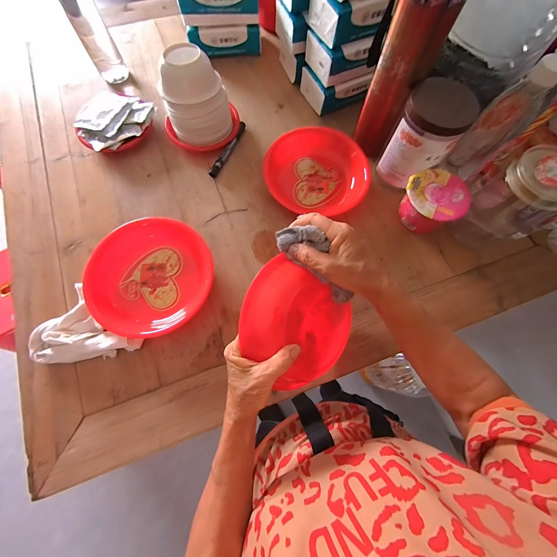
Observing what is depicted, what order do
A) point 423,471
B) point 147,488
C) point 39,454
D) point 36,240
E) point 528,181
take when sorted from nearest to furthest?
1. point 423,471
2. point 528,181
3. point 39,454
4. point 36,240
5. point 147,488

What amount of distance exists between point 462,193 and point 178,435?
0.57 meters

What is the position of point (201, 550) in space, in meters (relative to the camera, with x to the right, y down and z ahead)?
(-0.079, 0.278, 0.268)

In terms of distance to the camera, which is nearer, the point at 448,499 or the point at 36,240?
the point at 448,499

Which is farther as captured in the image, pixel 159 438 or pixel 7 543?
pixel 7 543

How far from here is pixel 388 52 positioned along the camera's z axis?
376mm

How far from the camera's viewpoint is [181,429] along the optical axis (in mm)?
379

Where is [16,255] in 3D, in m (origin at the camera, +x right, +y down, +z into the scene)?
(-0.449, -0.040, 0.451)

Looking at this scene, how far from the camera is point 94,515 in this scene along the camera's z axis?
97.9 cm

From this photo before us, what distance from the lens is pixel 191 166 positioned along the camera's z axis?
516mm

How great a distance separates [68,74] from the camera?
0.59 metres

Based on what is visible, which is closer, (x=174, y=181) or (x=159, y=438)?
(x=159, y=438)

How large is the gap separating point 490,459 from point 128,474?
1.23m

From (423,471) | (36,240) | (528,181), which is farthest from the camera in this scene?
(36,240)

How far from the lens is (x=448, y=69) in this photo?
0.46 m

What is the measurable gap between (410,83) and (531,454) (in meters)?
0.47

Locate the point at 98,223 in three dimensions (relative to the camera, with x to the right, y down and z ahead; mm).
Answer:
(-326, -100, 477)

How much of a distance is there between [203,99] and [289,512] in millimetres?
590

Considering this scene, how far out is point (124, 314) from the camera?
0.41 m

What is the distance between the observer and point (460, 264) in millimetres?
461

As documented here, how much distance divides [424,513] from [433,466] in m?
0.07

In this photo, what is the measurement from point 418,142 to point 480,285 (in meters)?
0.26

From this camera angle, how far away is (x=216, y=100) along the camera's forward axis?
47.0cm
